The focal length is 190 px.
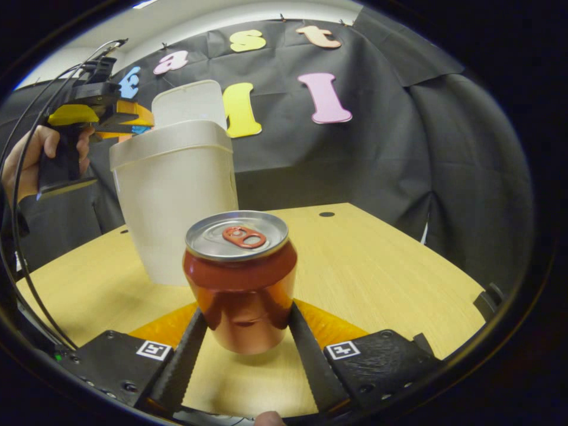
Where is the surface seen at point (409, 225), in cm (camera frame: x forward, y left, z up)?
(73.1, -58.5, -5.4)

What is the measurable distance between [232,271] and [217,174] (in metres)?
0.22

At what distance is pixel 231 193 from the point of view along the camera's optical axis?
0.34m

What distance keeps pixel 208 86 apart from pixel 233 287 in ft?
1.61

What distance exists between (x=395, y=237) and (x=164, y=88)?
1.21 meters

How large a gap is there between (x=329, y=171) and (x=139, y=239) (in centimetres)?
67.5

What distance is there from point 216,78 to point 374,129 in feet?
2.41

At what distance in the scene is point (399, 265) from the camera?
28.7 centimetres

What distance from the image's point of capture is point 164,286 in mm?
272

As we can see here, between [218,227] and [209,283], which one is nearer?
[209,283]

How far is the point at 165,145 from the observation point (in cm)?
21.1

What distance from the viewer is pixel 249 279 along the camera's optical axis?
0.251 ft

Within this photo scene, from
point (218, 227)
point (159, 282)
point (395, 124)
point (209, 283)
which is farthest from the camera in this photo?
point (395, 124)

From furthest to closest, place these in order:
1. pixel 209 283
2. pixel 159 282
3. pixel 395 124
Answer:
pixel 395 124 → pixel 159 282 → pixel 209 283

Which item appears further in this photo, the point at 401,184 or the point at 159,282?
the point at 401,184

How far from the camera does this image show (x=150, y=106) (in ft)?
2.13

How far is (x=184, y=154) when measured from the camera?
22.3cm

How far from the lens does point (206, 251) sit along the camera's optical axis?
2.98 inches

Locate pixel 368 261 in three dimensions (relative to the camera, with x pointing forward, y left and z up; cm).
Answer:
(32.2, -16.3, -10.1)

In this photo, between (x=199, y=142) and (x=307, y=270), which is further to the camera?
(x=307, y=270)

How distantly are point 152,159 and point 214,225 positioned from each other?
21.1 centimetres

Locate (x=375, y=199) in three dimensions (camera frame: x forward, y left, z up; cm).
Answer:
(73.4, -39.0, 6.8)

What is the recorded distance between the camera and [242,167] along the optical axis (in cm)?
72.1
